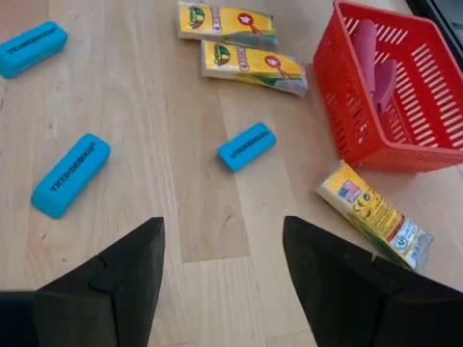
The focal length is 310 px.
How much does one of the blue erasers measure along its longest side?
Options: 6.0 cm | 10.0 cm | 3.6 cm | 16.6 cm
6.0 cm
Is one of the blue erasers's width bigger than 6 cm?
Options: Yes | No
No
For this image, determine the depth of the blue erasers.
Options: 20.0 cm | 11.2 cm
20.0 cm
